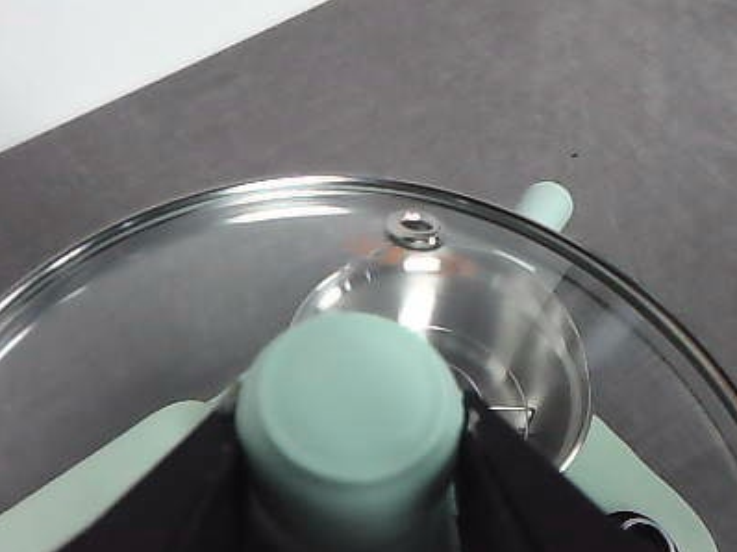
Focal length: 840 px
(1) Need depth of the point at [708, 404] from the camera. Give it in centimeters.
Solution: I'd say 16.7 centimeters.
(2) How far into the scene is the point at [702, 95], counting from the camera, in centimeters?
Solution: The point at [702, 95] sits about 75.6 centimeters away.
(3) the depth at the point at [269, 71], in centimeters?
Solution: It's roughly 74.5 centimeters from the lens.
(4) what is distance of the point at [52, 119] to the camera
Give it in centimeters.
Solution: About 68.8 centimeters.
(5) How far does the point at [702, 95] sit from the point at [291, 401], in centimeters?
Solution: Approximately 73.9 centimeters.
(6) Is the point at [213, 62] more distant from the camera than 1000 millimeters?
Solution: No
